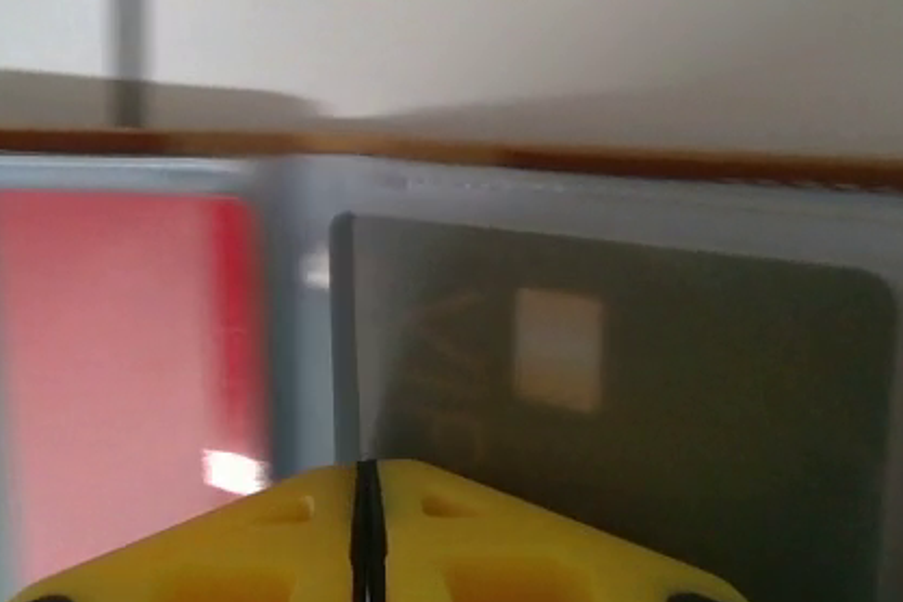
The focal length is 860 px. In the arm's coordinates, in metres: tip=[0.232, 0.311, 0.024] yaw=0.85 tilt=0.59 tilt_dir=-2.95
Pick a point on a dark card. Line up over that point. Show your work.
Dark card: at (609, 399)
Where the gripper would land: (404, 475)
Error right in the image ≈ 0.024 m
Error up in the image ≈ 0.013 m
Image right, in the arm's axes = (cos(yaw), sin(yaw)) = (cos(0.85), sin(0.85)) = (0.660, 0.751)
Image up, in the arm's axes = (-sin(yaw), cos(yaw)) = (-0.751, 0.660)
Move = error right · image right + error up · image up = 0.024 · (0.660, 0.751) + 0.013 · (-0.751, 0.660) = (0.006, 0.027) m
Target = tip + move = (0.232, 0.311) + (0.006, 0.027) = (0.238, 0.338) m
Length of the move = √(0.006² + 0.027²) = 0.028 m
Lined up to begin with (within 0.02 m)? 0.028 ≥ 0.02, so no
